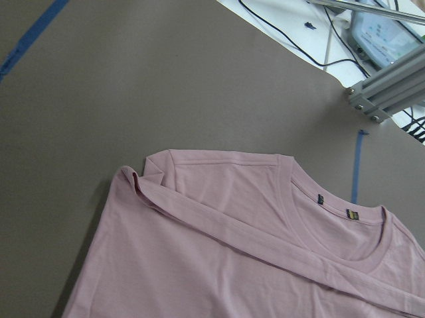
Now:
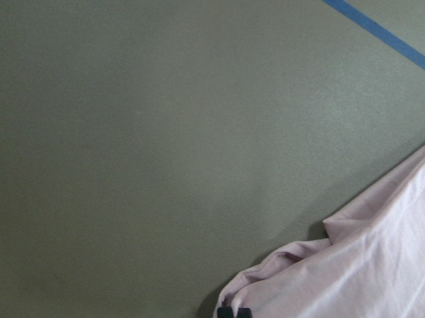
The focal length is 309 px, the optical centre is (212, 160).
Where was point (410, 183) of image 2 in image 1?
out of view
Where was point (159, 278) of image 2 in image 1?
out of view
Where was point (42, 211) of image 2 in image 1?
out of view
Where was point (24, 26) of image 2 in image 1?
out of view
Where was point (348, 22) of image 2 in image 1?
out of view
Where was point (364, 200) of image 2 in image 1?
out of view
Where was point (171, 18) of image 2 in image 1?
out of view
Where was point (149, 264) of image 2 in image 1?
out of view
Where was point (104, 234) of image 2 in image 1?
out of view
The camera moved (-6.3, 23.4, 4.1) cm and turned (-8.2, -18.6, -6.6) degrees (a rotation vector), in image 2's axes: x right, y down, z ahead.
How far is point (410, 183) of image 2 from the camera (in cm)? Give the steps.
In image 1: out of view, so can't triangulate
Depth ≈ 19.8 cm
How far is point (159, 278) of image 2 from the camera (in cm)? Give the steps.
In image 1: out of view, so can't triangulate
Depth ≈ 16.1 cm
